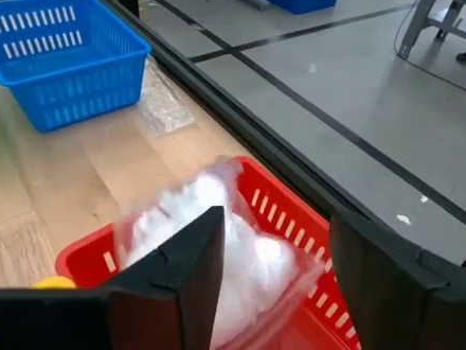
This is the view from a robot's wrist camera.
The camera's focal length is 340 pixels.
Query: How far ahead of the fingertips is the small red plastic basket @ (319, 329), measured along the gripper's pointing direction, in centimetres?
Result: I'd say 4.9 cm.
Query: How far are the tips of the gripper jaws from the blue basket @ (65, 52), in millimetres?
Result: I estimate 355 mm.
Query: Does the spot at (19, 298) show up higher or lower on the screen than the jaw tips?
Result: In the picture, the spot at (19, 298) appears lower than the jaw tips.
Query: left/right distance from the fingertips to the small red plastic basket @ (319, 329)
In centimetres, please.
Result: 3.3 cm to the right, roughly.
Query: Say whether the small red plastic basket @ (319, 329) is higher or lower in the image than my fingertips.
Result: In the image, the small red plastic basket @ (319, 329) appears lower than the fingertips.
